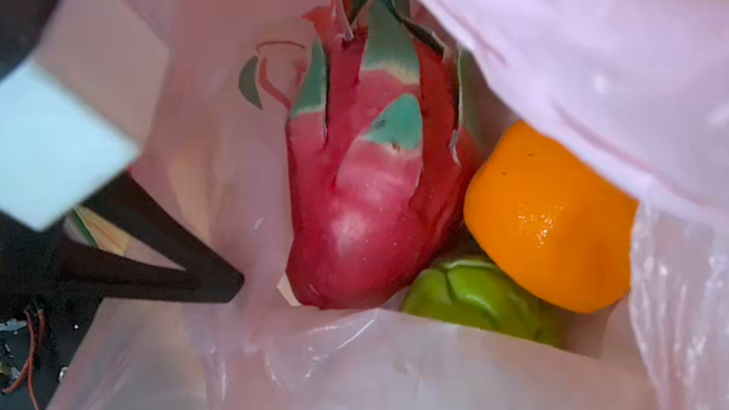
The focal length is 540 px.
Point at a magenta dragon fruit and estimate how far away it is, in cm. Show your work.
Location: (378, 168)
Edge pixels: (285, 134), (467, 133)
Apparent size = sqrt((467 - 285)**2 + (134 - 133)**2) = 182 px
Physical size ~ 7.3 cm
Distance from the camera = focal length * physical size / apparent size = 540 * 7.3 / 182 = 21.7 cm
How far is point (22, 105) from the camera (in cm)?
7.4
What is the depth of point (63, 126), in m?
0.08
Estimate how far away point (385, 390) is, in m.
0.17
